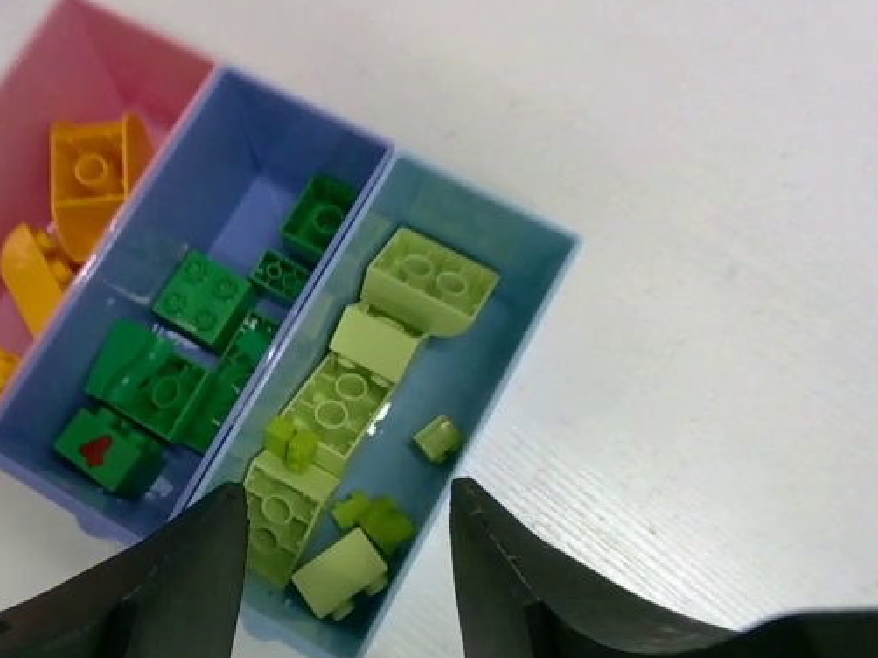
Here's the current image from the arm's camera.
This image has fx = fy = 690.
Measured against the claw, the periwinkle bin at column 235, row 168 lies left.
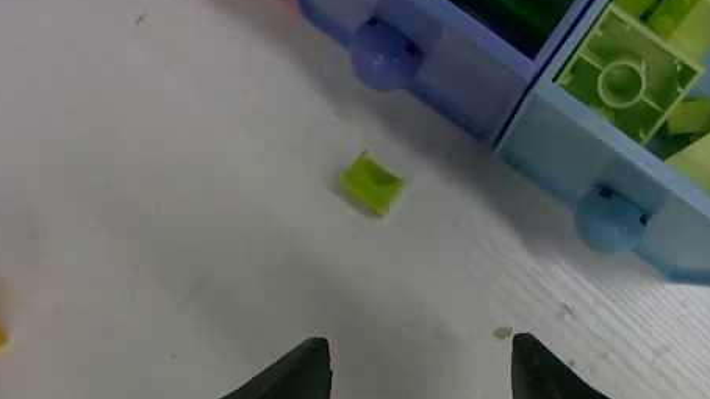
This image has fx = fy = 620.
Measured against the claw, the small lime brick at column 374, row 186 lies left.
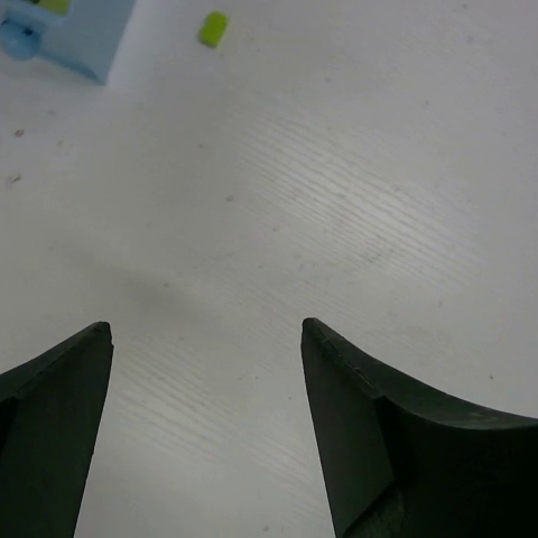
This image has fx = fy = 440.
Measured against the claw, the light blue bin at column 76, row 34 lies left.
